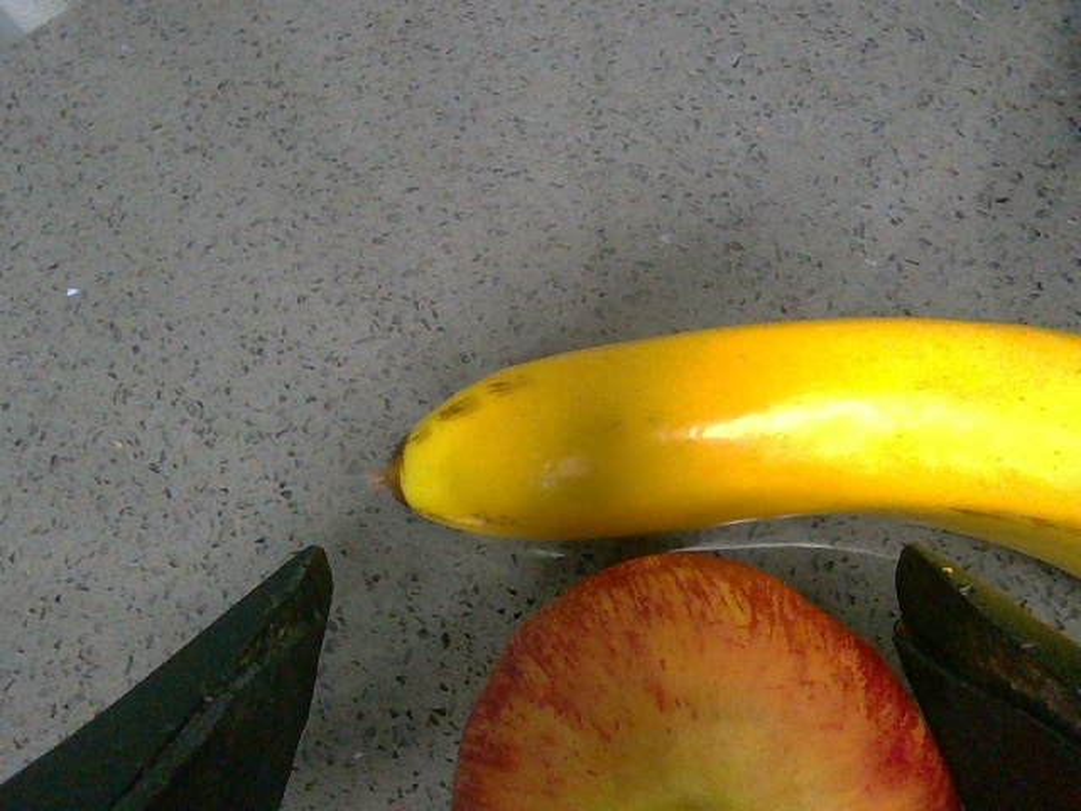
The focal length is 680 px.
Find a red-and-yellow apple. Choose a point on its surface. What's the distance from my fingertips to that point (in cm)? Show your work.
Where the fingertips would meet: pixel (599, 557), depth ~ 10.2 cm
Red-and-yellow apple: pixel (681, 683), depth ~ 7.2 cm
Forward = object depth - fingertip depth = 7.2 - 10.2 = -3.0 cm
Right of the fingertips ~ 0.6 cm
Down from the fingertips ~ 0.7 cm
Distance = sqrt(forward**2 + right**2 + down**2) = sqrt((-3.0)**2 + 0.6**2 + 0.7**2) = 3.1 cm
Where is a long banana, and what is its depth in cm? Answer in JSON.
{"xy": [921, 421], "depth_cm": 9.8}
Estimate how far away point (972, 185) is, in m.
0.16
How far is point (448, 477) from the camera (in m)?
0.11
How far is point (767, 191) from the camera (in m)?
0.16
